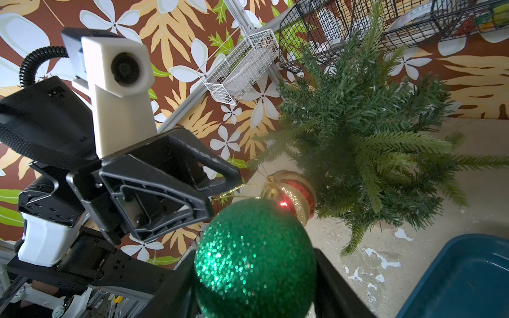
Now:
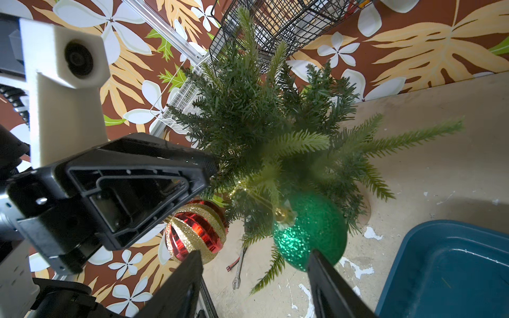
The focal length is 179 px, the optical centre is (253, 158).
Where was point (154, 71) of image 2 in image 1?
[206, 31]
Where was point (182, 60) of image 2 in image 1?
[234, 26]
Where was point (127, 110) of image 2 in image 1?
[174, 64]
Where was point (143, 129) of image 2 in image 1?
[184, 89]
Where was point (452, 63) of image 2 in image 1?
out of view
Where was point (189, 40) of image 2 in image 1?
[247, 7]
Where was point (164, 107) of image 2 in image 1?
[208, 71]
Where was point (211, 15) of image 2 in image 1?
out of view
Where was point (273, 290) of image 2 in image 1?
hidden
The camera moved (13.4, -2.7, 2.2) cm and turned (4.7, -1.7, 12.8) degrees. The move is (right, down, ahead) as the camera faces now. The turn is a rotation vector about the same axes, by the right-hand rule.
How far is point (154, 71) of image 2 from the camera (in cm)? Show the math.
In image 1: (206, 31)
Lens distortion: small, but non-square pixels can throw off triangulation
Depth ~ 68.0 cm
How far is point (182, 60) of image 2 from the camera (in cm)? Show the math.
In image 1: (234, 26)
Lens distortion: small, but non-square pixels can throw off triangulation
Depth ~ 72.8 cm
